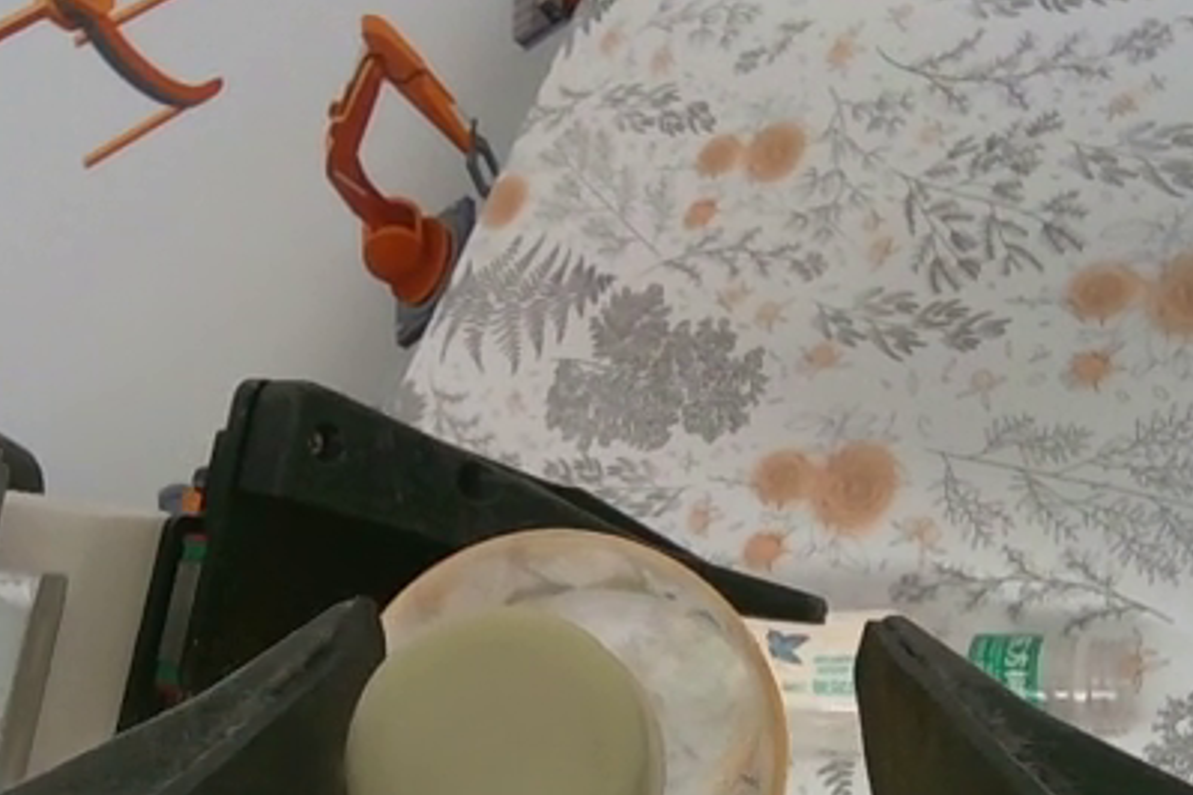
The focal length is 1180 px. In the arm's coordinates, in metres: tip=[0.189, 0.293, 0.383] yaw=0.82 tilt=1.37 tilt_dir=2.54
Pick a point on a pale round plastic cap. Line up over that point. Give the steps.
Pale round plastic cap: at (509, 772)
Where the gripper would land: (623, 636)
Error right in the image: about 0.010 m (as if seen from straight overhead; perspective puts the point's pixel left of the landing spot)
Error up in the image: about -0.024 m
Image right, in the arm's axes = (cos(yaw), sin(yaw)) = (cos(0.82), sin(0.82)) = (0.682, 0.731)
Image up, in the arm's axes = (-sin(yaw), cos(yaw)) = (-0.731, 0.682)
Move = error right * image right + error up * image up = 0.010 * (0.682, 0.731) + (-0.024) * (-0.731, 0.682) = (0.024, -0.009) m
New position = tip + move = (0.189, 0.293) + (0.024, -0.009) = (0.213, 0.284) m
Distance to move = sqrt(0.024^2 + (-0.009)^2) = 0.026 m
Lined up before moving (within 0.02 m)? 0.026 >= 0.02, so no
